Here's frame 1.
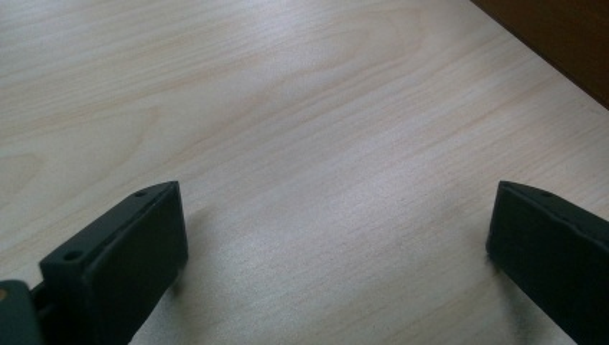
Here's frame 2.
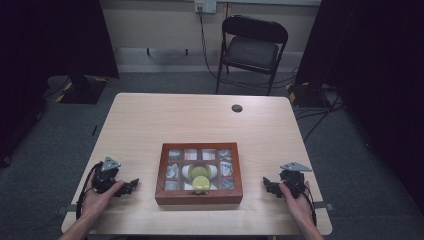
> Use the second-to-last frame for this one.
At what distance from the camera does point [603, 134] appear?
4.5 in
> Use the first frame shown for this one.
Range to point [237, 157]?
4.3 in
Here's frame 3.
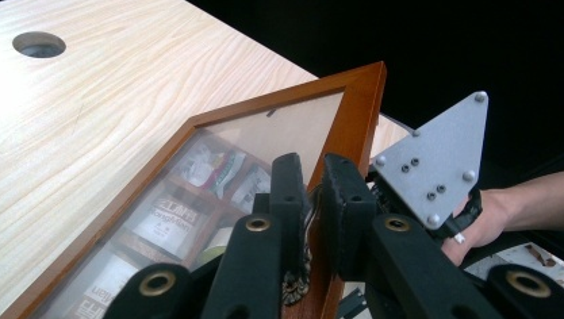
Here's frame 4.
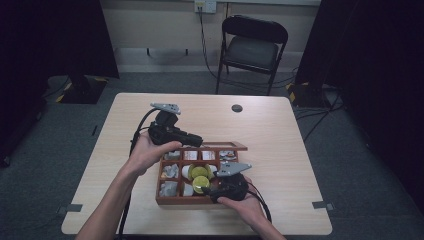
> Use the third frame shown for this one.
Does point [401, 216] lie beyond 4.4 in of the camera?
nope
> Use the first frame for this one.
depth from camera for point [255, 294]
3.5 in
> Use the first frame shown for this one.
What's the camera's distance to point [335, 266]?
3.6 in
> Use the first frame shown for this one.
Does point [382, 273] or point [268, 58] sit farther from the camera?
point [268, 58]
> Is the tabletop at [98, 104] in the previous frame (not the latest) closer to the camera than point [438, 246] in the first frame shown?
nope
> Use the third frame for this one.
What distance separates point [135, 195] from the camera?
9.7 in
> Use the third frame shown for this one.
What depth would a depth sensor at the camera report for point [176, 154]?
11.0 in
